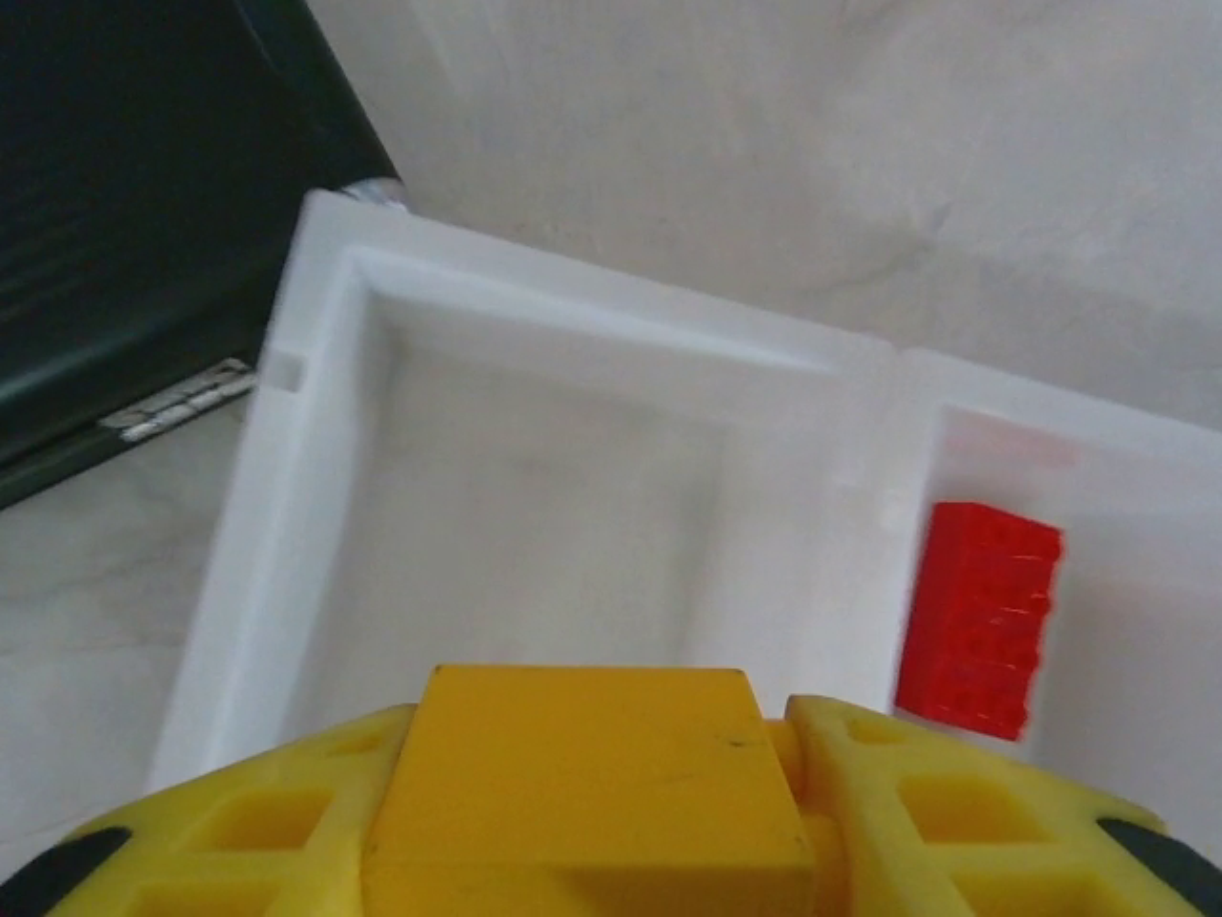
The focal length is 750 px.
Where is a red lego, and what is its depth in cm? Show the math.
Location: (982, 600)
Endpoints: (956, 725), (1000, 511)
Span in the image = √((1000 − 956)² + (725 − 511)²) = 218 px
Real span ≈ 6.2 cm
Distance = focal length × real span ÷ span in the image = 750 × 6.2 ÷ 218 = 21.3 cm
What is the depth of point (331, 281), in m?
0.138
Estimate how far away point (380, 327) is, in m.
0.174
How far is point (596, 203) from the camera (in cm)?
22.8
